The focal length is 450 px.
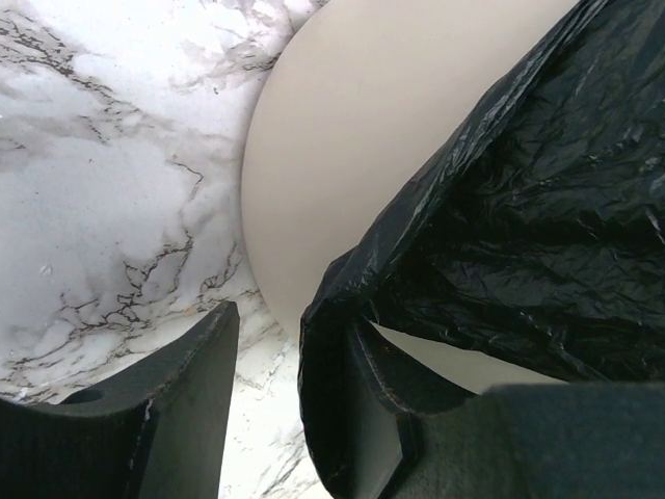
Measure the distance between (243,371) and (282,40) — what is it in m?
0.161

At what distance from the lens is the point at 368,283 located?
111mm

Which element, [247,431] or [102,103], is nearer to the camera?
[102,103]

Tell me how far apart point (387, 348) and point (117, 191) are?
0.387ft

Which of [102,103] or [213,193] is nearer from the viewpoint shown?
[102,103]

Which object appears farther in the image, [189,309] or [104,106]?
[189,309]

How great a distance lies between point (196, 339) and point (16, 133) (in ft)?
0.305

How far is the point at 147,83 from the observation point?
16.3 cm

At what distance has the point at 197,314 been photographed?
19.8 cm

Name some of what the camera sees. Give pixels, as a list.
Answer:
- bin wall [331, 135]

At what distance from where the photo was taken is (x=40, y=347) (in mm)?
150

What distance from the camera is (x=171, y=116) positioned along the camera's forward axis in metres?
0.172

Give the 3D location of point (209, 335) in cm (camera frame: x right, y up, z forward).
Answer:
(-3.0, -2.1, 10.6)

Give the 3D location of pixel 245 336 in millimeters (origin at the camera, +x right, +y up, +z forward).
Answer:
(-44, -43, 222)

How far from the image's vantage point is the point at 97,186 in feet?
0.511

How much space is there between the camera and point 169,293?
0.186 metres

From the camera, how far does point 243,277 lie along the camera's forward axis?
0.703 ft

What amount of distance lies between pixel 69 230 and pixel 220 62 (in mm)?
90
